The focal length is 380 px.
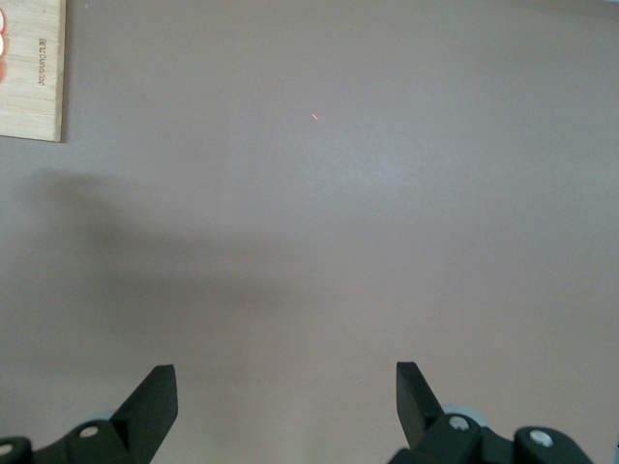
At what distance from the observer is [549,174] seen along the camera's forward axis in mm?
634

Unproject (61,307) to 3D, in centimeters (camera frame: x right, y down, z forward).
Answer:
(-43.5, 12.9, 64.4)

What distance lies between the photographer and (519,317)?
663 mm

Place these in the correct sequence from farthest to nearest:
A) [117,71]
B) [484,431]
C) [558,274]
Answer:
[558,274] > [117,71] > [484,431]

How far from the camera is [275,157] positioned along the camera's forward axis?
62.2cm

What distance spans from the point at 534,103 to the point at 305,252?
18.03 inches

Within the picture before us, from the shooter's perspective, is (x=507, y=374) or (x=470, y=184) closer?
(x=470, y=184)

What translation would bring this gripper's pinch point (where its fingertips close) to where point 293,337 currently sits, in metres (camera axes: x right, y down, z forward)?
(-0.021, 0.124, 0.495)

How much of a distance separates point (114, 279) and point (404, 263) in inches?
19.72

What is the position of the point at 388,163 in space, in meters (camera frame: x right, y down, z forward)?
(0.128, -0.117, 0.627)

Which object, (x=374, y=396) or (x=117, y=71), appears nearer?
(x=117, y=71)

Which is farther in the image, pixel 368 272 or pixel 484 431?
pixel 368 272

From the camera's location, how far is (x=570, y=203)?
0.640 metres

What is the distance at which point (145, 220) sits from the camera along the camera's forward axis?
63.0cm

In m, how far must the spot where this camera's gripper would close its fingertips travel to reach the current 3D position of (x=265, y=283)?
0.488

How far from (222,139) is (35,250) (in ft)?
1.226

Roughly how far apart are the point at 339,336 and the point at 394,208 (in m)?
0.244

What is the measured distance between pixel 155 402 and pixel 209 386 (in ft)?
1.942

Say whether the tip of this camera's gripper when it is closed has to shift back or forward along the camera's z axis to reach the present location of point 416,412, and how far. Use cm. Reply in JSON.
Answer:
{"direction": "back", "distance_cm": 4.4}

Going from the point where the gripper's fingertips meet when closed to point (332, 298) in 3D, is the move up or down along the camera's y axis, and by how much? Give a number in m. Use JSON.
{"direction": "down", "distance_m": 0.053}

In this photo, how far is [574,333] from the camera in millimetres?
668

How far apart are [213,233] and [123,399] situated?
13.60 inches

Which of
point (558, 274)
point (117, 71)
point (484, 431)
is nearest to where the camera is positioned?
point (484, 431)

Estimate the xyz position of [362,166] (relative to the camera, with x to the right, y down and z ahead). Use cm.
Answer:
(8.4, -11.2, 62.7)

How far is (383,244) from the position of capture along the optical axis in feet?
2.108

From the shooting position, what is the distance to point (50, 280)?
63.8 centimetres

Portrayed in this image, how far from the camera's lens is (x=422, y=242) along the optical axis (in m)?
0.643
